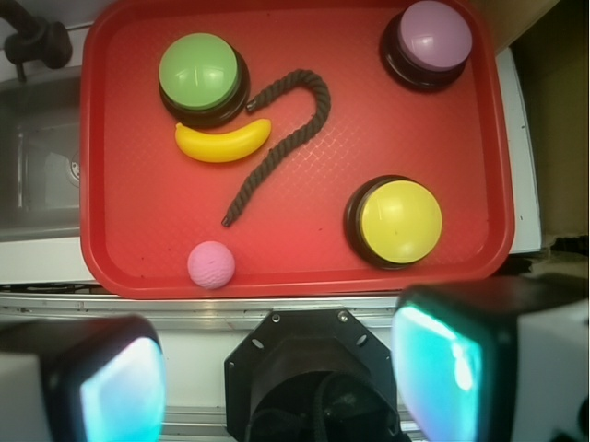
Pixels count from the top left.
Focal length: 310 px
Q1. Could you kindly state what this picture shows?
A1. The picture shows a gripper positioned near a red tray that holds several colourful objects, including round buttons, a banana, a rope and a ball.

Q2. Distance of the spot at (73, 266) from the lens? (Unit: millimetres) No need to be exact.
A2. Roughly 306 millimeters.

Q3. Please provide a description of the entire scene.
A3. A red tray rests on a surface beside a grey sink and holds three dome-topped buttons in green, purple and yellow, along with a yellow banana, a dark twisted rope and a pink textured ball. The rope curves through the middle of the tray, with the banana and the green button near its upper end. Parts of a dark gripper with glowing bluish-green fingers are visible at the bottom of the view.

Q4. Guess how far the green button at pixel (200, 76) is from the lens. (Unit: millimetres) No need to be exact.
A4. Roughly 271 millimeters.

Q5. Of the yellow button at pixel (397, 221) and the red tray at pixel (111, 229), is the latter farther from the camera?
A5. Yes.

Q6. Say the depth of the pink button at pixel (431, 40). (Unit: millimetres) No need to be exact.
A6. Roughly 277 millimeters.

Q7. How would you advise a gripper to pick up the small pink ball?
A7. Grasp gently from opposite sides.

